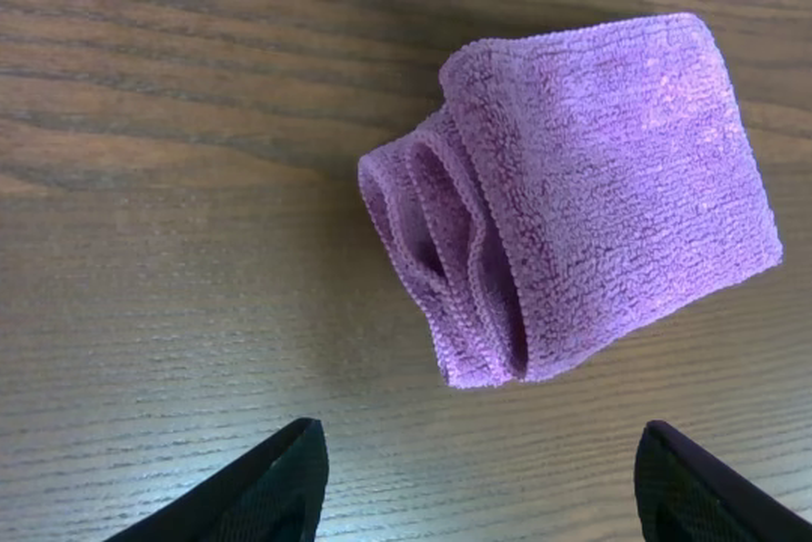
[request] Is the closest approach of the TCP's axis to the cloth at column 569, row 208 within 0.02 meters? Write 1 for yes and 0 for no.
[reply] 0
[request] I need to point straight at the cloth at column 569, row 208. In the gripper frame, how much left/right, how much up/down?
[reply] right 0.028 meters / up 0.024 meters
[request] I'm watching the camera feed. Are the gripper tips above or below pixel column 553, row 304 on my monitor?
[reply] below
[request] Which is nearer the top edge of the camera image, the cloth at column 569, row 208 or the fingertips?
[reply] the cloth at column 569, row 208
